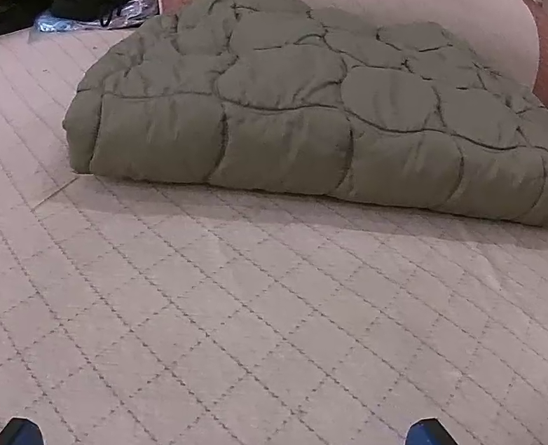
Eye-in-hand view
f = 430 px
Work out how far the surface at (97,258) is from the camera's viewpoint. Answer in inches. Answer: 11.8in
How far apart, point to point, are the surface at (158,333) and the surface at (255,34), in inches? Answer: 11.8in
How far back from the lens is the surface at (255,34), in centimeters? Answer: 40.2cm
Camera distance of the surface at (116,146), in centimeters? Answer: 32.3cm
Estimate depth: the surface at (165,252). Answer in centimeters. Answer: 31.2cm
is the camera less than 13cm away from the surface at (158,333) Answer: no
